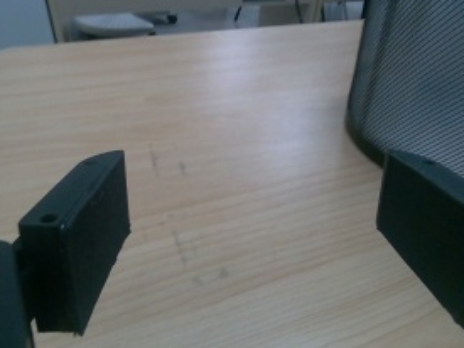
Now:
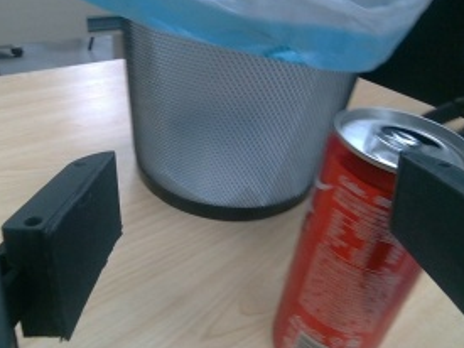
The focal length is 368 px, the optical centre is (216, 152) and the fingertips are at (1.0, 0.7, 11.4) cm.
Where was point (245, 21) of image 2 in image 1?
out of view
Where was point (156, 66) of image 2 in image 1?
[428, 13]
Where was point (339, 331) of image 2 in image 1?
out of view
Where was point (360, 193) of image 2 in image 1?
out of view
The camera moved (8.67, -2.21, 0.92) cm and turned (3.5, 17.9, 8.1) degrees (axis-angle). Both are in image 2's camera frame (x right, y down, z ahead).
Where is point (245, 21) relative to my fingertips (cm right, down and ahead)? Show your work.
Same point in image 1: out of view, so can't triangulate
Depth by eye ≈ 20.6 cm
Right of the camera = (x - centre x) * depth / focal length = (245 - 216) * 20.6 / 368 = 1.6 cm
Down from the camera = (y - centre y) * depth / focal length = (21 - 152) * 20.6 / 368 = -7.3 cm
From the fingertips = (right, down, depth) - fingertips = (1.6, -7.3, 20.6) - (1.0, 0.7, 11.4) = (0.6, -8.0, 9.2) cm
If I closed now, would that point be between the fingertips? no
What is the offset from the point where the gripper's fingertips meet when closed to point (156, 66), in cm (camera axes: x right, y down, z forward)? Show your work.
Same point in image 1: (428, 13)
Lens distortion: small
Corrected for the turn = (428, 13) rotated by (-3.5, -17.9, -8.1) degrees = (275, 34)
Disparity in x = 275 - 156 = 119 px
Pixels from centre = 275 - 216 = 59 px
Depth = (focal length * move right - pixels from centre * move ahead) / disparity = (368 * 8.67 - 59 * 0.92) / 119 = (3190.56 - 54.28) / 119 = 3136.28 / 119 = 26.4 cm
Right of the camera = (x - centre x) * depth / focal length = (156 - 216) * 26.4 / 368 = -4.3 cm
Down from the camera = (y - centre y) * depth / focal length = (66 - 152) * 26.4 / 368 = -6.2 cm
From the fingertips = (right, down, depth) - fingertips = (-4.3, -6.2, 26.4) - (1.0, 0.7, 11.4) = (-5.3, -6.9, 15.0) cm
If I closed now, would that point be between the fingertips? no
